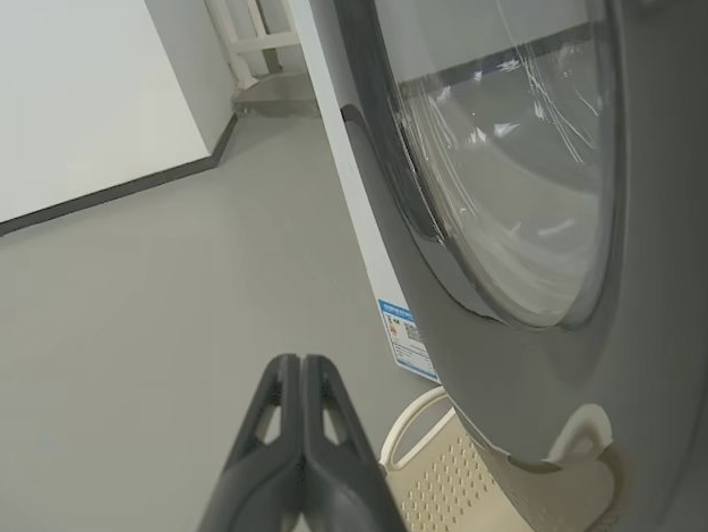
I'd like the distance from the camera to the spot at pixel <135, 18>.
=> approximately 51.7 inches
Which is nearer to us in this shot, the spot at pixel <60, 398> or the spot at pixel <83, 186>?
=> the spot at pixel <60, 398>
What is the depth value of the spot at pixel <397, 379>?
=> approximately 26.3 inches
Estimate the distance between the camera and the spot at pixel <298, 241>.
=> approximately 39.6 inches
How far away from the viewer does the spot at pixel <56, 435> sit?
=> approximately 28.1 inches
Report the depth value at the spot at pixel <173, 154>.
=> approximately 59.2 inches
